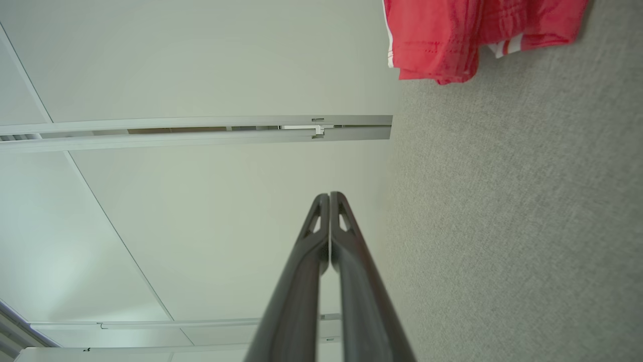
Estimate the real-world distance between the spot at 237,181 and the spot at 529,254.
1. 171.0 cm
2. 78.6 cm
2.
Depth reading at the spot at 529,254?
1. 25.9 cm
2. 8.8 cm
3. 15.1 cm
4. 5.2 cm
3.
Tell me whether the spot at 156,222 is closer to the camera than the spot at 250,114.
1. Yes
2. No
2.
Tell me the distance from the camera to the spot at 237,181.
1. 82.3 cm
2. 29.7 cm
3. 49.5 cm
1.
Along the viewing direction, how far away is the spot at 95,262?
1. 169.3 cm
2. 99.8 cm
3. 58.9 cm
4. 34.7 cm
2.
Find the distance between the spot at 148,61 and the camera.
1. 16.0 cm
2. 61.9 cm
3. 31.5 cm
2.
is the spot at 101,338 further away than 100 cm from cam
1. No
2. Yes
2.
